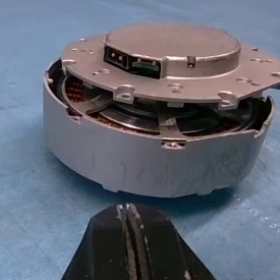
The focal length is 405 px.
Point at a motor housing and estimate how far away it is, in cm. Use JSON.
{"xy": [138, 156], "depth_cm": 13.8}
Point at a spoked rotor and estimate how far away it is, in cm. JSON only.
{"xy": [164, 120], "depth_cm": 13.8}
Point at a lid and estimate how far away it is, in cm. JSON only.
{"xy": [173, 58], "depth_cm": 14.0}
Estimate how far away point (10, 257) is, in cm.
12.6
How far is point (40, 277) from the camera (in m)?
0.120
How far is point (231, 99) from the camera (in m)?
0.134
